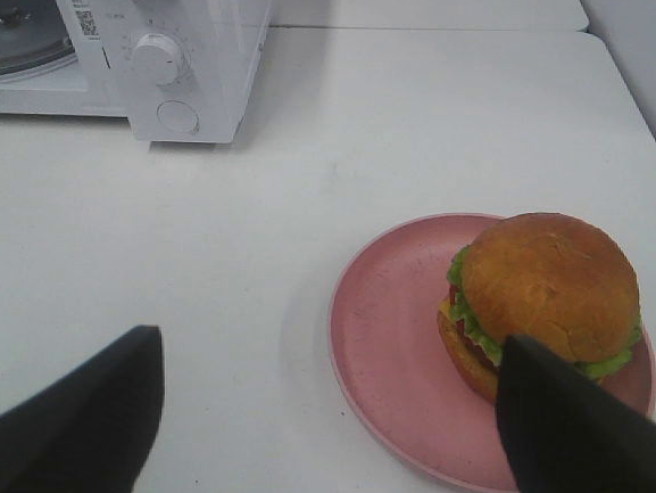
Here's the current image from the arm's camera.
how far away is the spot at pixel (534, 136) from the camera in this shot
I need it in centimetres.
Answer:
52.8
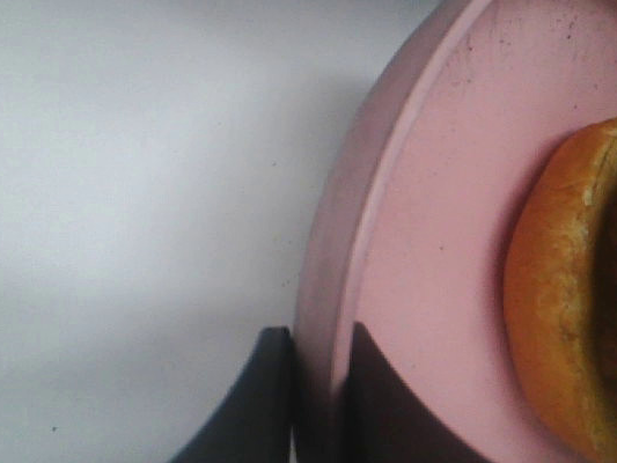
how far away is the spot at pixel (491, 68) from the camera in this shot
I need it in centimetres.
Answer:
14.5
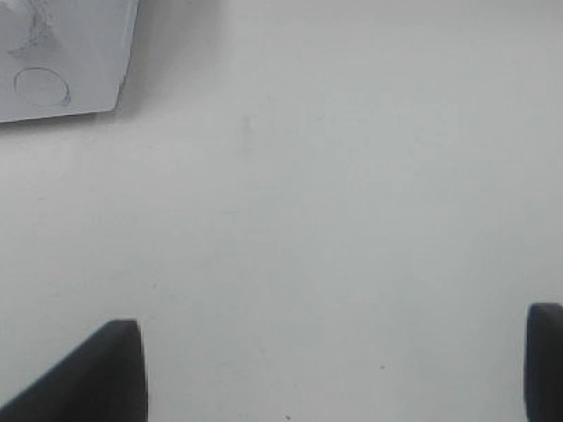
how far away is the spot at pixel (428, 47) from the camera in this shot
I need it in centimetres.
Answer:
57.9
